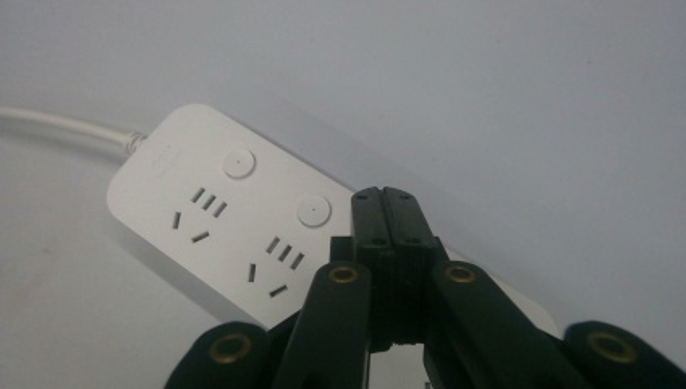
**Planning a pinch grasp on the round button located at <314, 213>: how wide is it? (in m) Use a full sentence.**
The round button located at <314, 213> is roughly 0.014 meters across.

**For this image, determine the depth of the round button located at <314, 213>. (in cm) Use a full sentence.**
The camera is separated from the round button located at <314, 213> by 15.4 centimeters.

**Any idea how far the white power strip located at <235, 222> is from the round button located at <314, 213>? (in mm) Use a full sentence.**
Measured point to point, the white power strip located at <235, 222> and the round button located at <314, 213> are 35 millimeters apart.

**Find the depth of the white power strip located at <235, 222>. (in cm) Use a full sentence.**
The distance between the lens and the white power strip located at <235, 222> is 15.4 centimeters.

